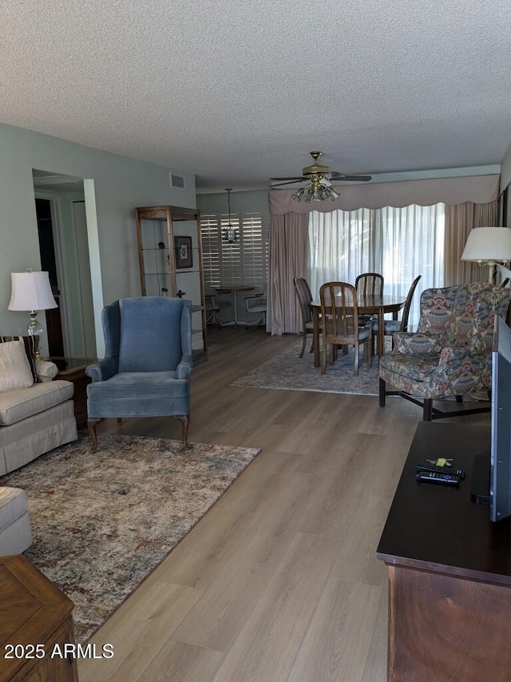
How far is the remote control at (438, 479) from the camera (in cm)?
170.5
